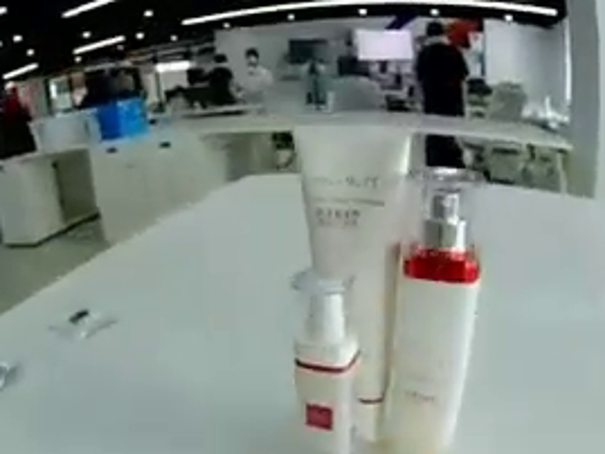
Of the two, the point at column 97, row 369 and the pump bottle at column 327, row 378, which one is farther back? the point at column 97, row 369
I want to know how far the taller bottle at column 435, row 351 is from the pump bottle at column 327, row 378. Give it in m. about 0.056m
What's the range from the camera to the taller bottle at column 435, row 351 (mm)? about 226mm
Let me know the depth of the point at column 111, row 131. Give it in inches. about 115.9in
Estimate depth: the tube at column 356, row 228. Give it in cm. about 23.9cm
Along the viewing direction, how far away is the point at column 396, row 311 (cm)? about 24.3cm
